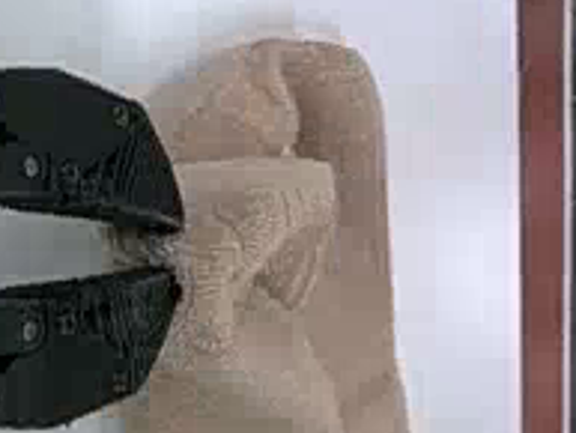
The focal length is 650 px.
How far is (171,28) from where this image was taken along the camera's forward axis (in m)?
0.263

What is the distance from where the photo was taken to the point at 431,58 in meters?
0.400

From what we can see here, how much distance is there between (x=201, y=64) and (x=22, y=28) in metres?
0.071

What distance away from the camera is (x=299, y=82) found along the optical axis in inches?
11.43

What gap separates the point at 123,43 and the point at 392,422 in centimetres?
24.0

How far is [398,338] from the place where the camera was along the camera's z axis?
0.393 metres

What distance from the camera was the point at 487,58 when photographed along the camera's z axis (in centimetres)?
45.6

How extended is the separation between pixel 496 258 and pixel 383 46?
21.1cm

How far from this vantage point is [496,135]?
47.5 centimetres

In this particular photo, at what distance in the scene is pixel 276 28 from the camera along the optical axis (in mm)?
303

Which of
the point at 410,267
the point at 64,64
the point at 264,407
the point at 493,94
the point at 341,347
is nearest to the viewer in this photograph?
the point at 64,64

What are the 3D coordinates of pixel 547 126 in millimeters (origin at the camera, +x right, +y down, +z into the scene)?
(1128, -394, 2690)

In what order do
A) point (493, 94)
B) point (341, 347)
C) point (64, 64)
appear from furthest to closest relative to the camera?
point (493, 94), point (341, 347), point (64, 64)

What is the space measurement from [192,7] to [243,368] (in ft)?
0.476

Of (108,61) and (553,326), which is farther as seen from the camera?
(553,326)

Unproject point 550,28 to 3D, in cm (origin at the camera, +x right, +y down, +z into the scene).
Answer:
(111.0, -80.2, 262.8)

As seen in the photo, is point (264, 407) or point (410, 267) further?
point (410, 267)

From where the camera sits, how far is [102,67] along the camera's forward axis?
243mm

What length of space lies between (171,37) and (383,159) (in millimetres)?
118

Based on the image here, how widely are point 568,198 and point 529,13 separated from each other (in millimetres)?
890

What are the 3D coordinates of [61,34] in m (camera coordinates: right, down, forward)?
(-0.073, -0.060, 0.232)

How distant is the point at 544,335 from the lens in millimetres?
2881
